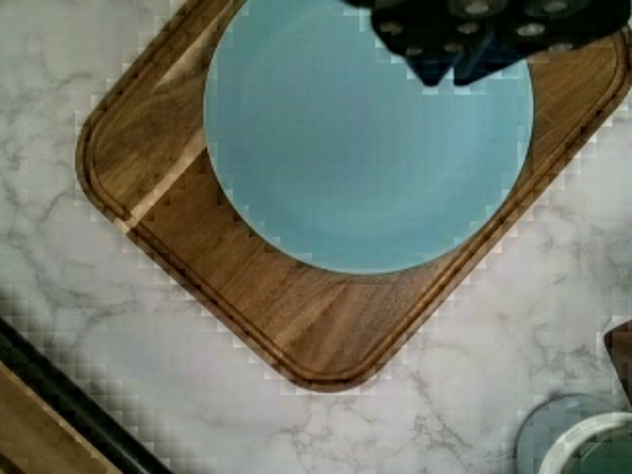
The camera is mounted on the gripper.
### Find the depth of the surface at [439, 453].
48.8 centimeters

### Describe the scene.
A round light-blue plate sits on a wooden board with rounded corners, on a white marble-patterned surface. The dark gripper reaches in from the top, over the plate. Parts of other objects show at the lower corners, including a round item with a pale rim at the bottom right.

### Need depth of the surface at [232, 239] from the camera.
49.8 centimeters

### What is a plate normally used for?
Holding or serving food.

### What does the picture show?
A dark gripper is above a blue plate resting on a wooden board on a marble-patterned surface.

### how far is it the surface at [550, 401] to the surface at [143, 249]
35.1 centimeters

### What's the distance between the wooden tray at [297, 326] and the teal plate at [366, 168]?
13.8 centimeters

